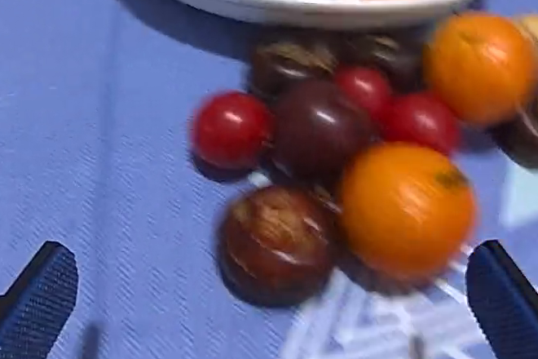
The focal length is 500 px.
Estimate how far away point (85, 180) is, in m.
0.19
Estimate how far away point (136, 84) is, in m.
0.23
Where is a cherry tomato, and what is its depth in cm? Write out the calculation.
Location: (230, 127)
Endpoints: (213, 166), (248, 95)
Size in pixels = sqrt((248 - 213)**2 + (166 - 95)**2) = 79 px
True size ~ 2.9 cm
Distance = focal length * true size / size in pixels = 500 * 2.9 / 79 = 18.4 cm
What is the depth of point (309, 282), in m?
0.15
